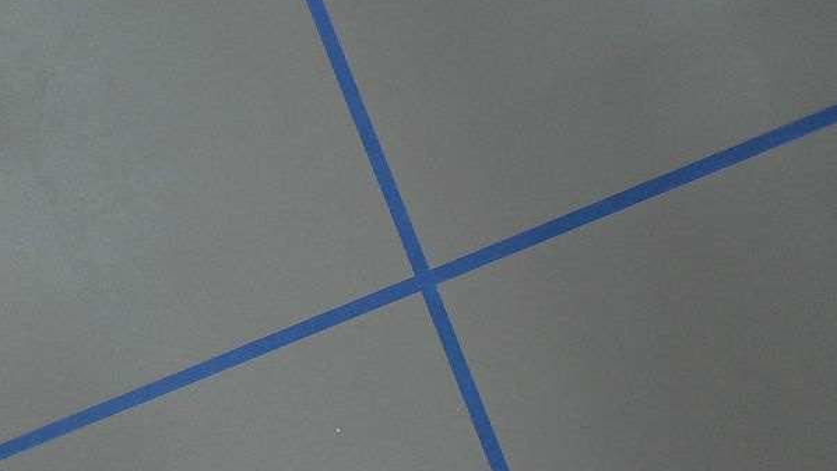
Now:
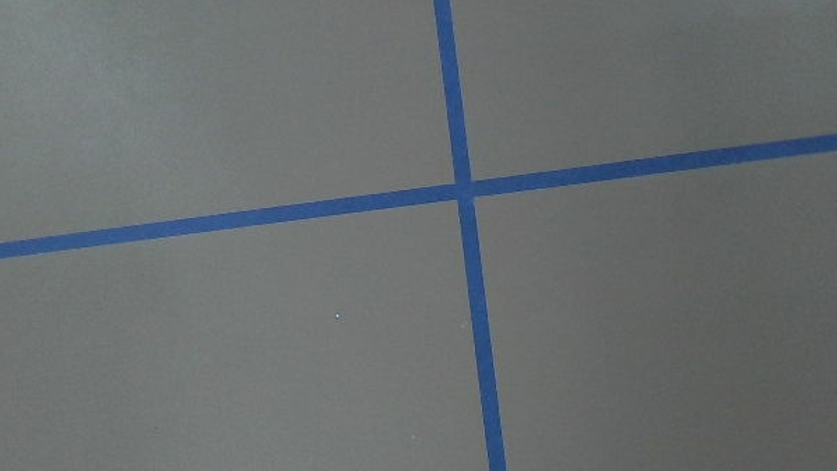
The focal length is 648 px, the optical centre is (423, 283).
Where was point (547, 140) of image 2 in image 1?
[490, 213]
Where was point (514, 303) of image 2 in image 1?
[501, 375]
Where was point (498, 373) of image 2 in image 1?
[503, 446]
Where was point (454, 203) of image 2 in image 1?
[419, 295]
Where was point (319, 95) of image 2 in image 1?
[266, 226]
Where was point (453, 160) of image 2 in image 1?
[407, 254]
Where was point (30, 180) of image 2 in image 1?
[19, 375]
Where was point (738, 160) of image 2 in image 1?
[675, 185]
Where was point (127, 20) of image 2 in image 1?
[70, 201]
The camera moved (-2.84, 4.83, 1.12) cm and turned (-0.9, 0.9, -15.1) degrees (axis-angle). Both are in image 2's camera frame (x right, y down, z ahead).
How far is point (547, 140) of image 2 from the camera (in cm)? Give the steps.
Same point in image 1: (490, 213)
Lens distortion: small
Corrected for the turn = (490, 213) rotated by (0.9, -0.9, 15.1) degrees = (497, 221)
Parallax in y = 221 - 140 = 81 px
Pixels from centre = 221 - 283 = -62 px
Depth = (focal length * move down - pixels from centre * move ahead) / parallax = (648 * 4.83 - (-62) * 1.12) / 81 = (3129.84 - (-69.44)) / 81 = 3199.28 / 81 = 39.5 cm
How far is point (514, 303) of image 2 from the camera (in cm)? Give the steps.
Same point in image 1: (501, 375)
Lens distortion: small
Corrected for the turn = (501, 375) rotated by (0.9, -0.9, 15.1) degrees = (465, 380)
Parallax in y = 380 - 303 = 77 px
Pixels from centre = 380 - 283 = 97 px
Depth = (focal length * move down - pixels from centre * move ahead) / parallax = (648 * 4.83 - 97 * 1.12) / 77 = (3129.84 - 108.64) / 77 = 3021.2 / 77 = 39.2 cm
